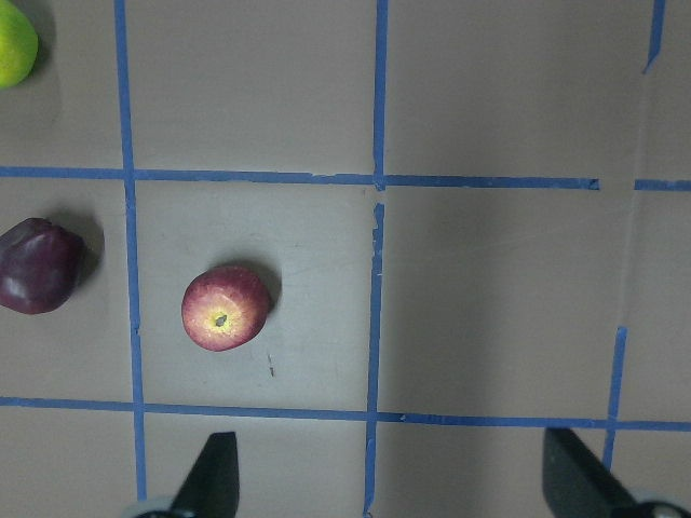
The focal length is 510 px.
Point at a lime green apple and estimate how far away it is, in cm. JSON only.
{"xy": [14, 43], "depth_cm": 41.4}
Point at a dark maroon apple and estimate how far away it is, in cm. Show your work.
Position in the image: (38, 267)
Edge pixels: (43, 219), (43, 312)
Size in the image = 312 - 219 = 93 px
Actual size: about 8.3 cm
Depth = focal length * actual size / size in the image = 510 * 8.3 / 93 = 45.5 cm
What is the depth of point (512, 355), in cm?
49.7
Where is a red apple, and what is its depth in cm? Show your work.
Position in the image: (225, 309)
Edge pixels: (183, 328), (266, 287)
Size in the image = sqrt((266 - 183)^2 + (328 - 287)^2) = 93 px
Actual size: about 7.9 cm
Depth = focal length * actual size / size in the image = 510 * 7.9 / 93 = 43.3 cm
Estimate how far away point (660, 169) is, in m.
0.46
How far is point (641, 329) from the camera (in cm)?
49.0
